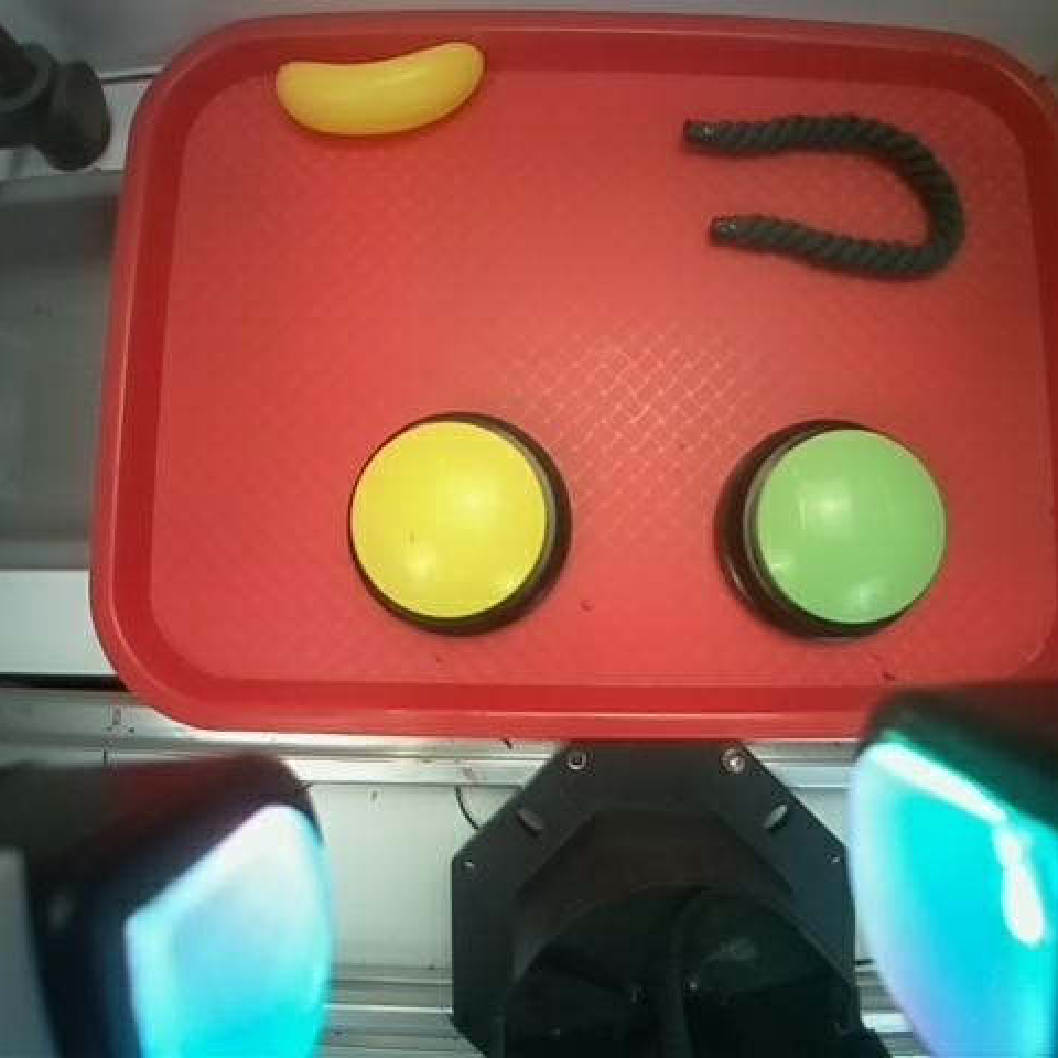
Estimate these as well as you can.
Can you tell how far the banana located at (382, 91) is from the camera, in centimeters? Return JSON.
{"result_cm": 28.9}
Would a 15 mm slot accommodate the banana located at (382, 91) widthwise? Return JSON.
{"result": false}
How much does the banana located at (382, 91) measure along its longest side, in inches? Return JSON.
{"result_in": 3.4}
